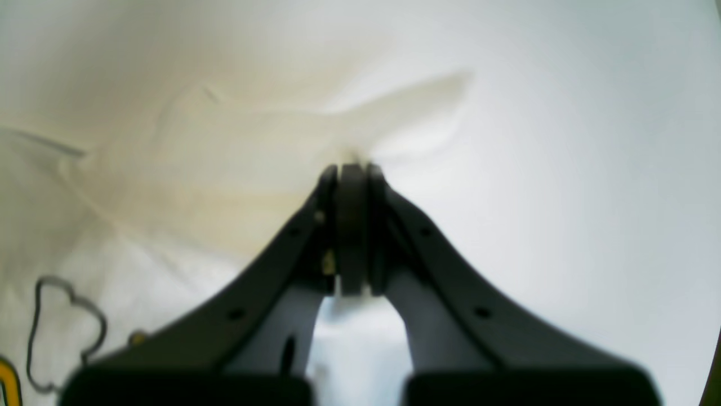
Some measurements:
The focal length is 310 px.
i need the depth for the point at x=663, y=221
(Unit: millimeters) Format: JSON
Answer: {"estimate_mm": 188}
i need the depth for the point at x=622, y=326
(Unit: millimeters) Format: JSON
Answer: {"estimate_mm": 183}
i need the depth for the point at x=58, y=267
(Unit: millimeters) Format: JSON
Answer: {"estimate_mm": 173}
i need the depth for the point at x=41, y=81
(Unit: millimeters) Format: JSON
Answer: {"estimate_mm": 194}
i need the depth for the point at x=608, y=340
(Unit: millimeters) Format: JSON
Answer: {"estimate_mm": 181}
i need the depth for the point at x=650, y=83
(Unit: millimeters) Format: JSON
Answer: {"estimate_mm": 195}
